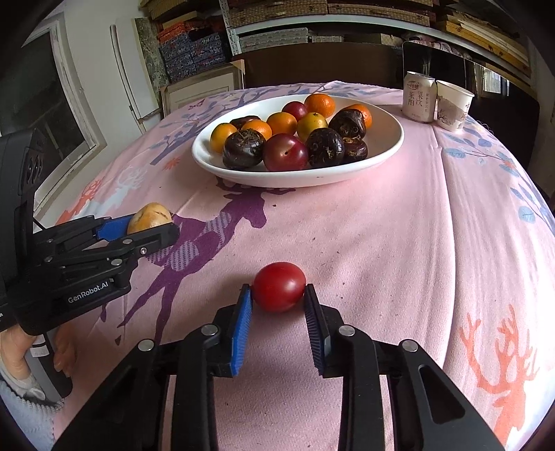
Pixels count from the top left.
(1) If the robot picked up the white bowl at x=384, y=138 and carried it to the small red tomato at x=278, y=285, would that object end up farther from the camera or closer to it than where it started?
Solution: closer
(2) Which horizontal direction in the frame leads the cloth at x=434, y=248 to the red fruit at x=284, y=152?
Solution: left
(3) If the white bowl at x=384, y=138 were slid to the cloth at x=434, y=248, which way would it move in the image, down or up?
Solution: down
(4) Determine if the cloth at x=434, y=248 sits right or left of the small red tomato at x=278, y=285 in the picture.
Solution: right
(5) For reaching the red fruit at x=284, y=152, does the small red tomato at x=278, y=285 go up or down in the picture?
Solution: up
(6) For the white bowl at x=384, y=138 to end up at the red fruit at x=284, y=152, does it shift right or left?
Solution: left
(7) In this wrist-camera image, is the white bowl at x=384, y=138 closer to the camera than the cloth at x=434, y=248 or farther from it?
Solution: farther
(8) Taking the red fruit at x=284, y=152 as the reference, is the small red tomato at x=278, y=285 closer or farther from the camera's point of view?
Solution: closer
